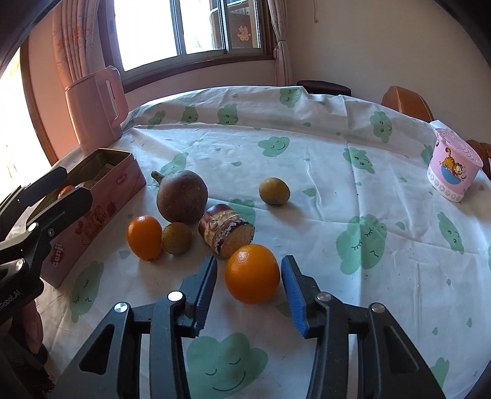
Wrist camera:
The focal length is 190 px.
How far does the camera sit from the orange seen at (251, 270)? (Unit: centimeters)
Approximately 10.3 cm.
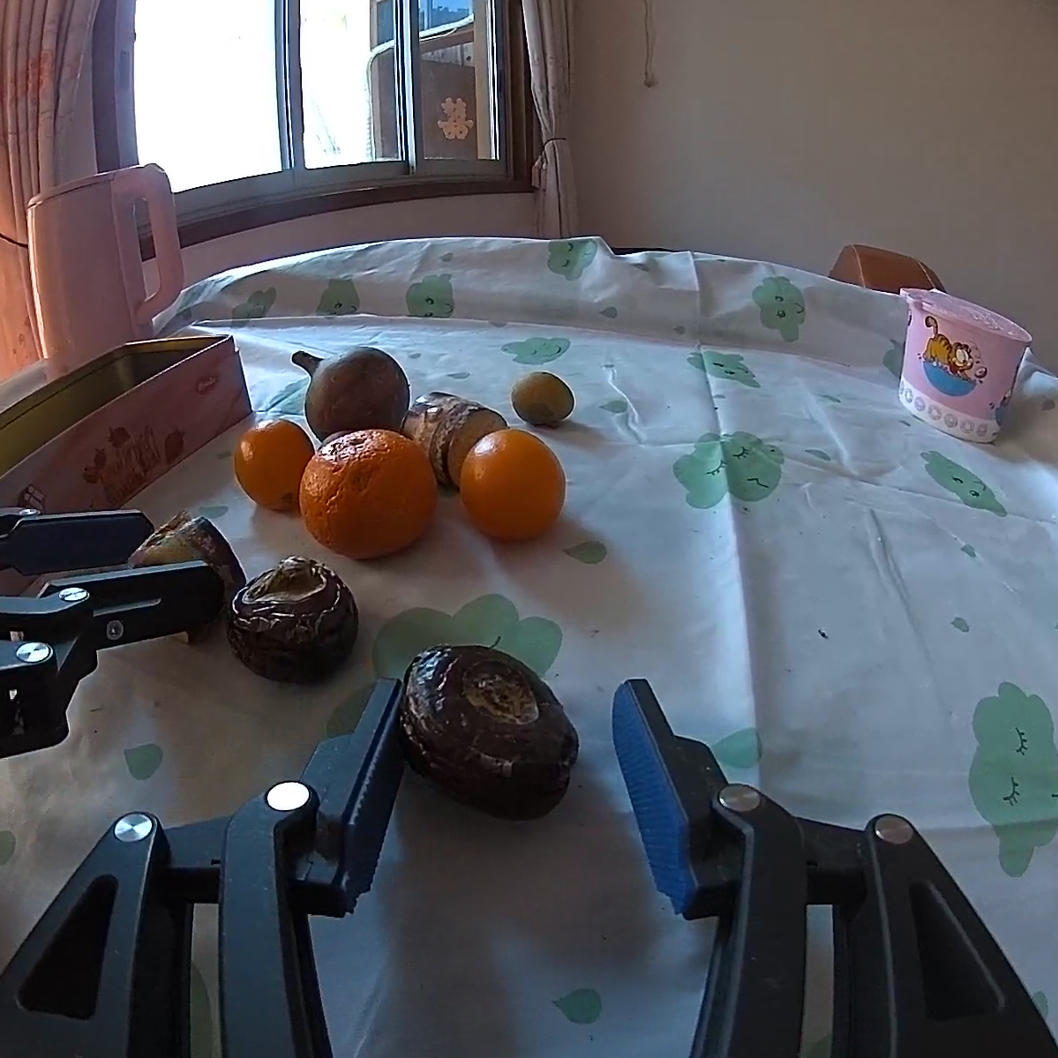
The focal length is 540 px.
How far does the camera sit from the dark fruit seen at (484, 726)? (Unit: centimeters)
Approximately 9.5 cm.
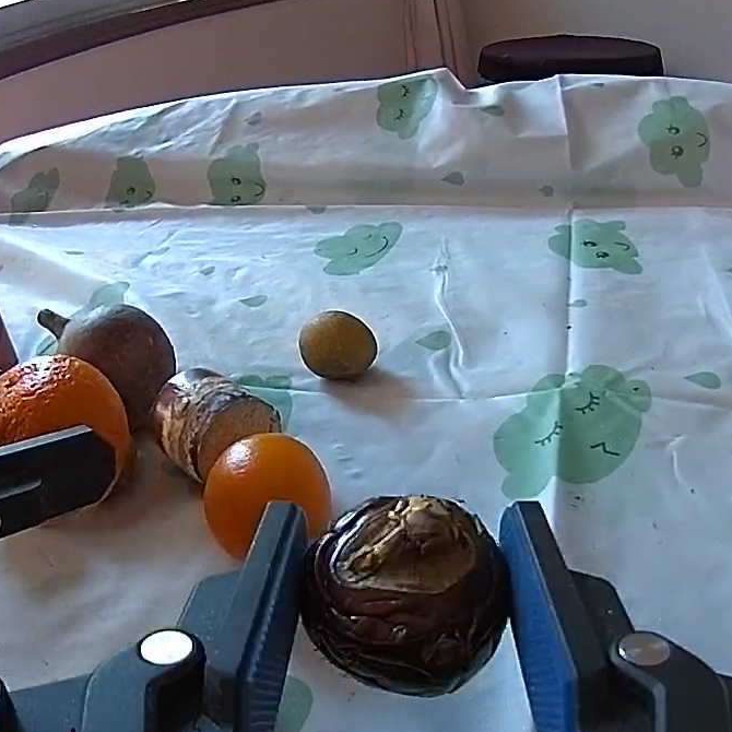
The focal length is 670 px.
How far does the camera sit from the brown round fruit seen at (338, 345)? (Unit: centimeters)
Approximately 24.5 cm.
